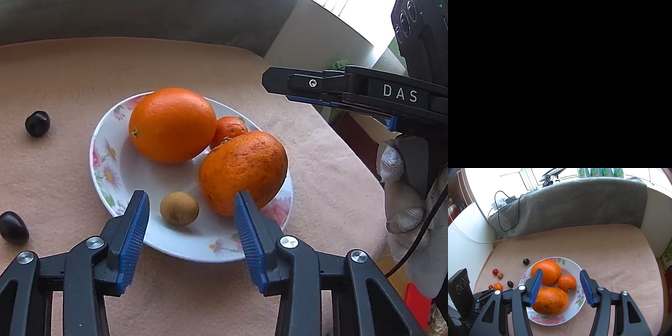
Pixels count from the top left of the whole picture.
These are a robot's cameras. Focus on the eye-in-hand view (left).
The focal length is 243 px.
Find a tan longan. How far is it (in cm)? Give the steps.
Pixel: (179, 209)
Endpoints: (160, 215), (197, 203)
Size in the image = sqrt((197 - 160)**2 + (215 - 203)**2) = 39 px
Real size ~ 2.8 cm
Depth = focal length * real size / size in the image = 243 * 2.8 / 39 = 17.4 cm
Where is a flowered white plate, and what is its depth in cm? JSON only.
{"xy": [108, 175], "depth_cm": 16.7}
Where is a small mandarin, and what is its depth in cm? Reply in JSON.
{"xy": [228, 126], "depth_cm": 21.9}
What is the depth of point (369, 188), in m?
0.30
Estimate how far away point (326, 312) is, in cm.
14.9
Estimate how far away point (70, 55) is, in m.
0.28
